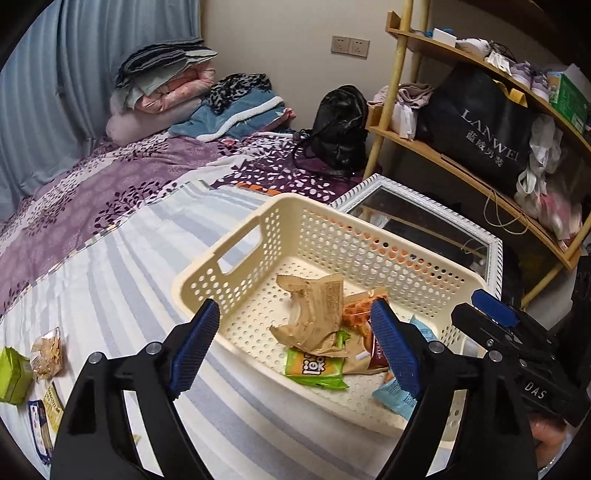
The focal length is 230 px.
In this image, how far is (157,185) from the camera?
64.8 cm

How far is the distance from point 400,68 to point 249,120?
734 millimetres

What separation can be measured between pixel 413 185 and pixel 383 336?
35.81 inches

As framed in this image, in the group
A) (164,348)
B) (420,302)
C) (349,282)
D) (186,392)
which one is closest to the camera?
(164,348)

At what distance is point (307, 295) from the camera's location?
0.712 feet

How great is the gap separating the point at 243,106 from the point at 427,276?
3.520ft

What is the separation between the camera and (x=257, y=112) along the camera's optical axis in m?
0.961

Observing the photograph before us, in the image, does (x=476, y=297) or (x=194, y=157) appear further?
(x=194, y=157)

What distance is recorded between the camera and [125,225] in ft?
1.643

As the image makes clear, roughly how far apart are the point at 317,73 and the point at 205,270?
1027mm

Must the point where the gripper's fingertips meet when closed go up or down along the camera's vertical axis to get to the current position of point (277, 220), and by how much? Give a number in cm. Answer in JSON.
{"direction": "up", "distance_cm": 6.2}

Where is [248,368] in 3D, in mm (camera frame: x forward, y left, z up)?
(222, 50, -140)

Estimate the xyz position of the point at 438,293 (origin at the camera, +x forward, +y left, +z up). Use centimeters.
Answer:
(23.8, -18.2, -6.4)

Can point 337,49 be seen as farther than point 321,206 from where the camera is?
Yes

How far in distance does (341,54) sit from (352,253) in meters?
0.921

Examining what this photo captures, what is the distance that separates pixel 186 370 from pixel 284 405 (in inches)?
7.02

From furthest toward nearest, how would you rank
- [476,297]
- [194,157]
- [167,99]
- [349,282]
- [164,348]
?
[167,99], [194,157], [349,282], [476,297], [164,348]

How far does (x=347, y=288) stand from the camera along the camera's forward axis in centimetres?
30.7

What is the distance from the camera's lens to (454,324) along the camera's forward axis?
12.6 centimetres

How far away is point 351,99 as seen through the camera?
2.194 ft

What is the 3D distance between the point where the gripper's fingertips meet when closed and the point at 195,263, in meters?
0.112

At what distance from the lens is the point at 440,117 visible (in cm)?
44.7

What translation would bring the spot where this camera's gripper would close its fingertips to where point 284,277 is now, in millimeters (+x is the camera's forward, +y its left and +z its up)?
(118, 10, -4)

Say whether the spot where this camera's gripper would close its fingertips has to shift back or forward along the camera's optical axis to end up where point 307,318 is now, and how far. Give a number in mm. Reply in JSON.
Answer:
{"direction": "forward", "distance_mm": 79}

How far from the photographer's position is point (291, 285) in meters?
0.240

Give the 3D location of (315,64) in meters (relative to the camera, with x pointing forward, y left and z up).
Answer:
(0.798, -0.102, 0.808)

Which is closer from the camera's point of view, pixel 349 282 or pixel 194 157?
pixel 349 282
